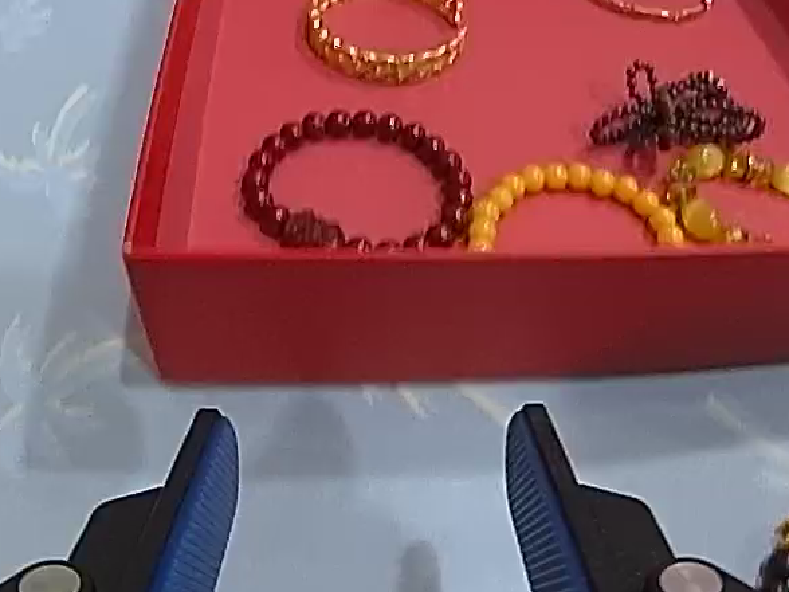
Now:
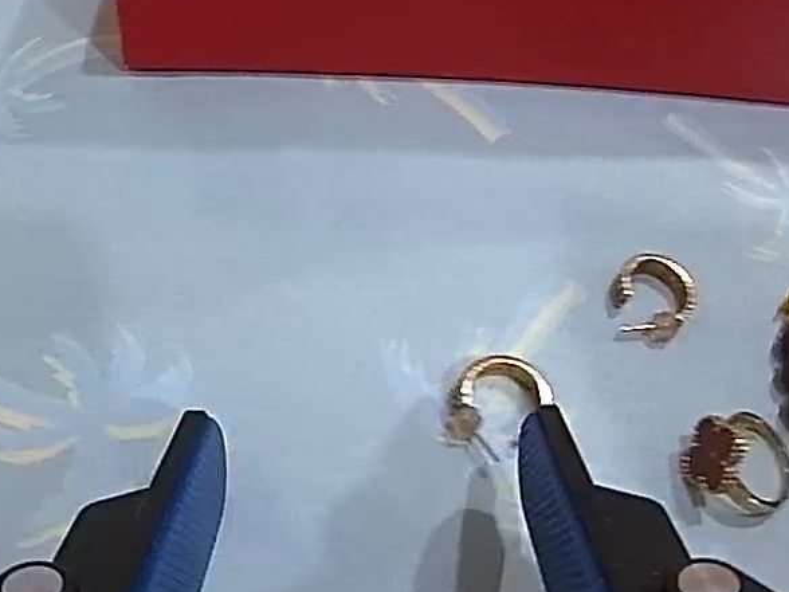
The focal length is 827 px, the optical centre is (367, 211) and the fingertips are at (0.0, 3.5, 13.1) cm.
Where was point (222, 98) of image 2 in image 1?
[259, 416]
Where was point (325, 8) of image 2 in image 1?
[360, 340]
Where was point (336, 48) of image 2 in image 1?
[372, 361]
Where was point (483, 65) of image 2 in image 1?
[519, 367]
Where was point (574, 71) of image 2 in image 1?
[613, 364]
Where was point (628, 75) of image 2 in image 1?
[667, 361]
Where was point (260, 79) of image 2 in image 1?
[298, 393]
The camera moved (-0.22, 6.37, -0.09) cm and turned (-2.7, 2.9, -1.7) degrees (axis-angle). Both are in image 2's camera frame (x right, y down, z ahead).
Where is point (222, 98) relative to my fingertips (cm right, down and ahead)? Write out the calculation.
Match in image 1: (259, 416)
Lens distortion: small
Without the rotation = (259, 416) rotated by (2.7, -2.9, 1.7) degrees = (212, 373)
Shift in y = 373 − 98 = 275 px
Pixels from centre = 373 − 211 = 162 px
Depth = (focal length × move down − pixels from centre × move ahead) / shift = (827 × 6.37 − 162 × (-0.09)) / 275 = (5267.99 − (-14.58)) / 275 = 5282.57 / 275 = 19.2 cm
Right of the camera = (x − centre x) × depth / focal length = (222 − 367) × 19.2 / 827 = -3.4 cm
Down from the camera = (y − centre y) × depth / focal length = (98 − 211) × 19.2 / 827 = -2.6 cm
Offset = (right, down, depth) − fingertips = (-3.4, -2.6, 19.2) − (0.0, 3.5, 13.1) = (-3.4, -6.1, 6.1) cm
Between the fingers? no
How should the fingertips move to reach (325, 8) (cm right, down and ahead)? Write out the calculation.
Match in image 1: (360, 340)
Lens distortion: small
Without the rotation = (360, 340) rotated by (2.7, -2.9, 1.7) degrees = (315, 300)
Shift in y = 300 − 8 = 292 px
Pixels from centre = 300 − 211 = 89 px
Depth = (focal length × move down − pixels from centre × move ahead) / shift = (827 × 6.37 − 89 × (-0.09)) / 292 = (5267.99 − (-8.01)) / 292 = 5276 / 292 = 18.1 cm
Right of the camera = (x − centre x) × depth / focal length = (325 − 367) × 18.1 / 827 = -0.9 cm
Down from the camera = (y − centre y) × depth / focal length = (8 − 211) × 18.1 / 827 = -4.4 cm
Offset = (right, down, depth) − fingertips = (-0.9, -4.4, 18.1) − (0.0, 3.5, 13.1) = (-0.9, -7.9, 5.0) cm
Between the fingers? no
